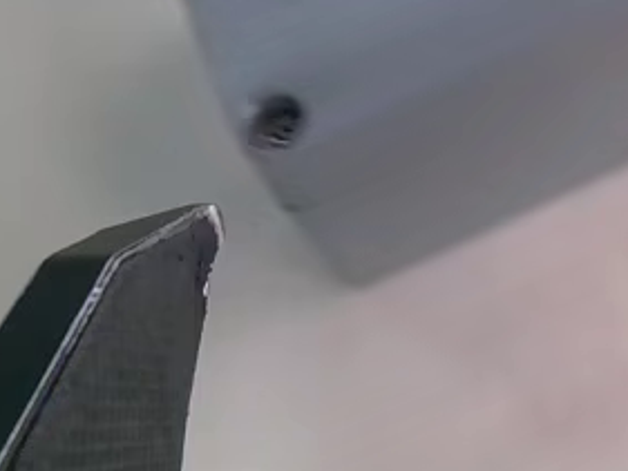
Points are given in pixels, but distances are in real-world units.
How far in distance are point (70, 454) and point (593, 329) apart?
0.348 feet

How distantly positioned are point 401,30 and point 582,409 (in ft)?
0.250

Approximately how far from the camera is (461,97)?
0.117m

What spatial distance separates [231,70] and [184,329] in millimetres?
37

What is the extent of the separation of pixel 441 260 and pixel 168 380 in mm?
84

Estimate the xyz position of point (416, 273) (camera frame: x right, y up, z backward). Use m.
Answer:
(0.020, -0.007, -0.164)

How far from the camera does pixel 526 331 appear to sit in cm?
15.5

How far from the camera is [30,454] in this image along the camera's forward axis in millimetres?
65

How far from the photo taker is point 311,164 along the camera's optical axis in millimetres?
119

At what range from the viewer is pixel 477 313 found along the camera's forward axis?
15.9cm

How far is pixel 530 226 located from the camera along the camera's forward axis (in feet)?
0.529

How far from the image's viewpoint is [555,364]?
15.1cm

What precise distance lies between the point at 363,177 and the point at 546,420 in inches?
2.22

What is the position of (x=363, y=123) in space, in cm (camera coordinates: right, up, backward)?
(0.7, 1.5, -11.5)

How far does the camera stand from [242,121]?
0.113 meters

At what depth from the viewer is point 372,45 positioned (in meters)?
0.112

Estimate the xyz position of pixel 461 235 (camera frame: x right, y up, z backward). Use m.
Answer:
(0.028, 0.000, -0.159)
